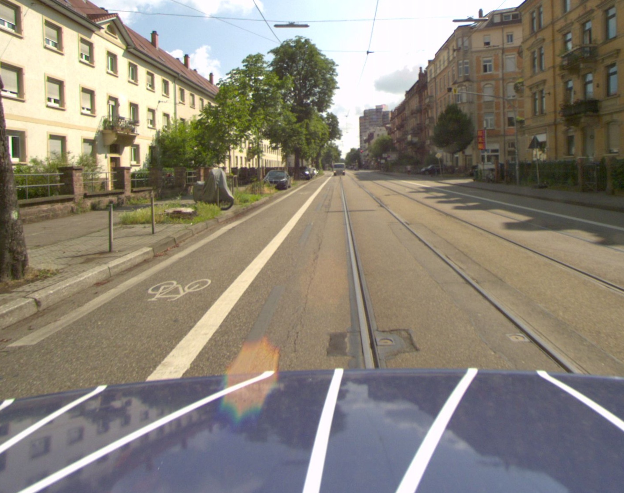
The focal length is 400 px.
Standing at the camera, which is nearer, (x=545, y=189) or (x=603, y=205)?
(x=603, y=205)

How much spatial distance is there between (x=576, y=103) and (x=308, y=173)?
2971 cm

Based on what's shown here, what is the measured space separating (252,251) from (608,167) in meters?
15.3

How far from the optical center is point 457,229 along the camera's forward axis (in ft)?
32.3

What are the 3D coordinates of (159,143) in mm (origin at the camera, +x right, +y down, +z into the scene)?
(-12478, -8487, 32363)

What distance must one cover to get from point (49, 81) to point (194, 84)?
19419mm

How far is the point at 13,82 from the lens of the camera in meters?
18.1

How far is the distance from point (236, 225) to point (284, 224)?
4.94 ft

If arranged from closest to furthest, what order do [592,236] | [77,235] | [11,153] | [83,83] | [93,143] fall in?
[592,236] → [77,235] → [11,153] → [83,83] → [93,143]

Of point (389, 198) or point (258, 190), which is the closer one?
point (389, 198)

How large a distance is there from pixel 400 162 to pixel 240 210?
2424 inches

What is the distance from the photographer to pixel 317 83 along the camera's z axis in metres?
39.4

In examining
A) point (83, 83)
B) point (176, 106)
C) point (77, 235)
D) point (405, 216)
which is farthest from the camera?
point (176, 106)

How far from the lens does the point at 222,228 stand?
11814mm

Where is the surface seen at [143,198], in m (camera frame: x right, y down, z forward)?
(-7.41, -2.20, 17.99)

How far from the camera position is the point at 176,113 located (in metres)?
32.5

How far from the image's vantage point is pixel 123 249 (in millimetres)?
8588

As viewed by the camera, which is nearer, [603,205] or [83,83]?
[603,205]

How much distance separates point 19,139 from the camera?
18899 millimetres

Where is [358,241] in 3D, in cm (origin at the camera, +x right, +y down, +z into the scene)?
(102, -15, 873)

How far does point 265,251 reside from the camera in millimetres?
8410

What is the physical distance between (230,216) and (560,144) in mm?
27583

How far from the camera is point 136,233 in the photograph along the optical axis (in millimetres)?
10237
